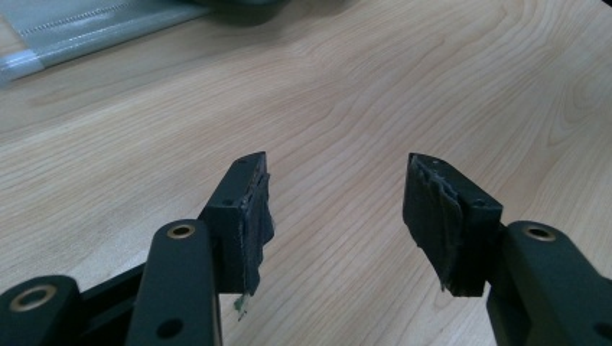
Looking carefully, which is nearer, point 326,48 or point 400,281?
point 400,281

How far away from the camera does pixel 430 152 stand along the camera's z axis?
8.72 inches

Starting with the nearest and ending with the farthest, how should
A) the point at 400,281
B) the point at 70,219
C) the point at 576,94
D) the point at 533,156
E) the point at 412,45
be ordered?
the point at 70,219 < the point at 400,281 < the point at 533,156 < the point at 412,45 < the point at 576,94

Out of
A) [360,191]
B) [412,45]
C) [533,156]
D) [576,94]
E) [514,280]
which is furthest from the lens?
[576,94]

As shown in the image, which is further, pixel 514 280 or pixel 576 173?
pixel 576 173

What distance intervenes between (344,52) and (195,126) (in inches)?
5.33

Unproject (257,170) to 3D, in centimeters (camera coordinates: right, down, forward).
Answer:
(-1.4, -0.1, 9.2)

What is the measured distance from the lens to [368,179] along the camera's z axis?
0.197 metres

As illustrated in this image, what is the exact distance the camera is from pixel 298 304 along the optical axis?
15.2cm

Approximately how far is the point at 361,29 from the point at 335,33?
0.092 feet

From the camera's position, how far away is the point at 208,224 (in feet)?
0.242

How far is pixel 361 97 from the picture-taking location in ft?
0.759

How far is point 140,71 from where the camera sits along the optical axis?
195mm

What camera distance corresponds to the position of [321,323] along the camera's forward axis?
150mm

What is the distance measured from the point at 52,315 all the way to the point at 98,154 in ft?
0.444

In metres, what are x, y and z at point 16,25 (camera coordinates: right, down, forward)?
(-0.171, -0.087, 0.184)

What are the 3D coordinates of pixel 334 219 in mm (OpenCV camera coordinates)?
(16, 26, 178)

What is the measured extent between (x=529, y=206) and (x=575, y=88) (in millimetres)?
180

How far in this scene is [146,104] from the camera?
0.185 metres

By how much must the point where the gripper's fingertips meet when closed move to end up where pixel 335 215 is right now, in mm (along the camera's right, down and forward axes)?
(7, 22, 68)

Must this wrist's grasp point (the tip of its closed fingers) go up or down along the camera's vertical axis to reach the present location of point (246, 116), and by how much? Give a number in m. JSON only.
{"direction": "up", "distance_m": 0.038}

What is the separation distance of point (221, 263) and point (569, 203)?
26.5cm

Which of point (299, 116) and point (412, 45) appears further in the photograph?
point (412, 45)

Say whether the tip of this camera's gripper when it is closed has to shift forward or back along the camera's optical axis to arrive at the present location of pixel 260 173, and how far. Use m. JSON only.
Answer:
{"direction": "back", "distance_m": 0.019}

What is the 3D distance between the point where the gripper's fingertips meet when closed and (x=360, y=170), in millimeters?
91

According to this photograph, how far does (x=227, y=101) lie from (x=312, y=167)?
0.070 metres

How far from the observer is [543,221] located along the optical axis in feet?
0.708
